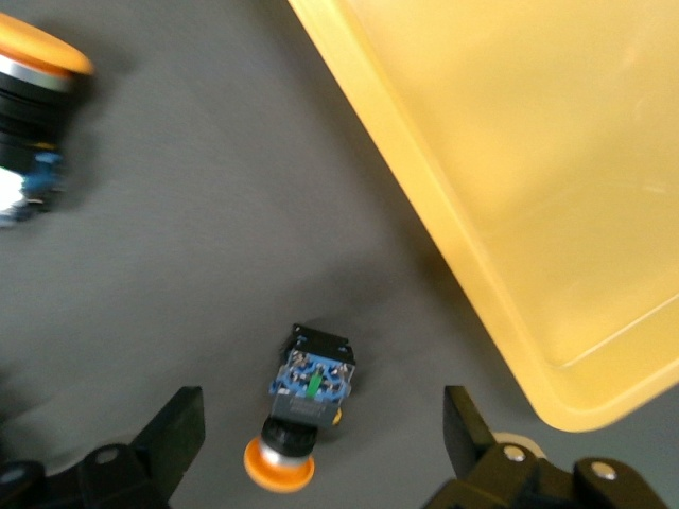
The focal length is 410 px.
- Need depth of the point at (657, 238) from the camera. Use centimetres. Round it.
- Roughly 23 cm
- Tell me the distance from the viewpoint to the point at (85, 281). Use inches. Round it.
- Roughly 8 in
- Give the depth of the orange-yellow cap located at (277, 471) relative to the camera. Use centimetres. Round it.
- Roughly 21 cm
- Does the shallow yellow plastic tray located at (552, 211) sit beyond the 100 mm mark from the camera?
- Yes
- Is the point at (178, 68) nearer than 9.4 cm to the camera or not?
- No
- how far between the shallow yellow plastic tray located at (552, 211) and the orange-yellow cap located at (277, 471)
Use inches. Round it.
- Roughly 8 in
